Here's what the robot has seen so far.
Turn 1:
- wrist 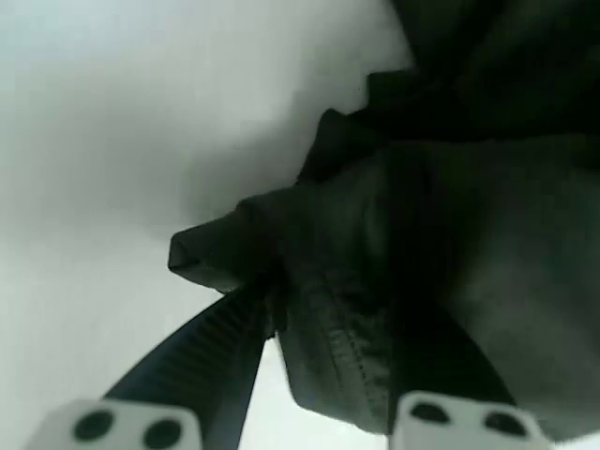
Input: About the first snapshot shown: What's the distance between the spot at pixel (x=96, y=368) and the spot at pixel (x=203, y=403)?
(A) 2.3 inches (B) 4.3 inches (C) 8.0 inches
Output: (B) 4.3 inches
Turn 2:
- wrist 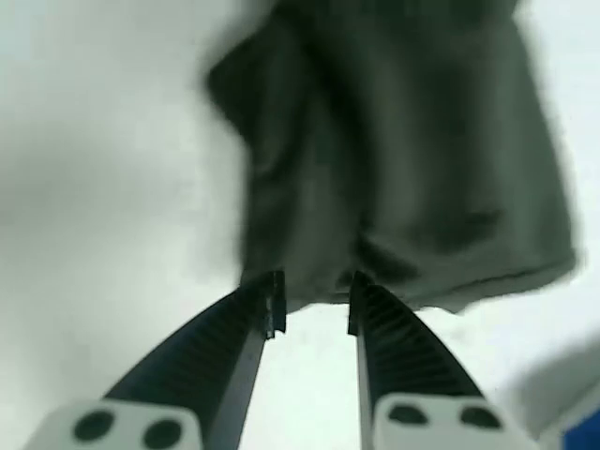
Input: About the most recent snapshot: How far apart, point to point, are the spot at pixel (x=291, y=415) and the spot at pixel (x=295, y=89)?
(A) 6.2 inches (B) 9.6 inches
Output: (A) 6.2 inches
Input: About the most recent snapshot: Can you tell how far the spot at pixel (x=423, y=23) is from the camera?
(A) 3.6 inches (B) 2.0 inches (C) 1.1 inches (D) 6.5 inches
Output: (D) 6.5 inches
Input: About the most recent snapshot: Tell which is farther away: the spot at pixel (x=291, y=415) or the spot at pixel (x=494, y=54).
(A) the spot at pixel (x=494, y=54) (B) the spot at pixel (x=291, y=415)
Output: (B) the spot at pixel (x=291, y=415)
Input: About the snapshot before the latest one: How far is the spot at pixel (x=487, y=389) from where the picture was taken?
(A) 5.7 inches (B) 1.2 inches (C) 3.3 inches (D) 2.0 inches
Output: (C) 3.3 inches
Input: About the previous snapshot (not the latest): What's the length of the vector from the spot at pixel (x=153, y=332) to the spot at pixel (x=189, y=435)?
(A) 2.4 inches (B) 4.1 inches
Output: (B) 4.1 inches
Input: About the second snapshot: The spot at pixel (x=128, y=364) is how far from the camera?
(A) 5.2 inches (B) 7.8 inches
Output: (B) 7.8 inches
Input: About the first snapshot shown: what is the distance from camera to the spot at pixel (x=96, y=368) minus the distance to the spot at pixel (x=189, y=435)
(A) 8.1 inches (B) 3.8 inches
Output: (B) 3.8 inches
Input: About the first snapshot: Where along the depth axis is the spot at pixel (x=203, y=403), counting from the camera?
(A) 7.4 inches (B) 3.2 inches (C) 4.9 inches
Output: (B) 3.2 inches
